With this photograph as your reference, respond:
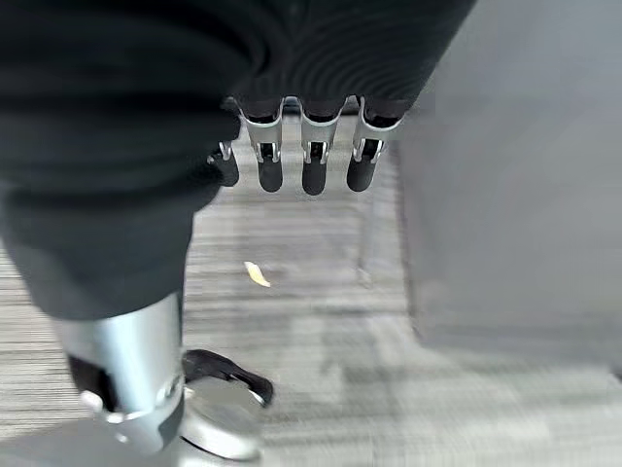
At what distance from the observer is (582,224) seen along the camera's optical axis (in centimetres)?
28.4

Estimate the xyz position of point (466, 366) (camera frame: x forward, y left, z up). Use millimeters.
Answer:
(604, -335, -231)

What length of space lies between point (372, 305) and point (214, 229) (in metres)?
0.378

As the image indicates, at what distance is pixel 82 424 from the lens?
186mm

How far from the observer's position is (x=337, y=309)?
0.630 m

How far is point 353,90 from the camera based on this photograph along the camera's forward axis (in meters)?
0.081

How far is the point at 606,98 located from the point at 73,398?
888mm

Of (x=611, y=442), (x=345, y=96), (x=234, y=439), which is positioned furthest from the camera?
(x=611, y=442)

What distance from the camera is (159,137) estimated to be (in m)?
0.047

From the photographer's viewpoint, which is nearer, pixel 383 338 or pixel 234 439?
pixel 234 439

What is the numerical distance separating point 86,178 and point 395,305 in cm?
64.7

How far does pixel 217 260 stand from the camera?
0.659m

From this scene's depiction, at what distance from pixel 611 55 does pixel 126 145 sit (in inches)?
15.80

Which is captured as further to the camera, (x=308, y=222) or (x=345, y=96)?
(x=308, y=222)

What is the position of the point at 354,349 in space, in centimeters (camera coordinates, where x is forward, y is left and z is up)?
(61.0, -11.5, -20.1)

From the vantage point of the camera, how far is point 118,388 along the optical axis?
6.3cm

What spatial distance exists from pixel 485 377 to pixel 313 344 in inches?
13.34

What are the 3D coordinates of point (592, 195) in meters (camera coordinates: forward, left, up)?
(0.276, -0.267, 0.048)

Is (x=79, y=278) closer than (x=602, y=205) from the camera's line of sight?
Yes

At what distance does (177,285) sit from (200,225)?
2.124 ft

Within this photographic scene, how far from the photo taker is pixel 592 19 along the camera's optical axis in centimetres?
28.1

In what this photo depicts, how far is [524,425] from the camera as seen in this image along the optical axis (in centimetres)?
57.7

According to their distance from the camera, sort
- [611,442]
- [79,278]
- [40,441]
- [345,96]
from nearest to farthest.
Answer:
1. [79,278]
2. [345,96]
3. [40,441]
4. [611,442]
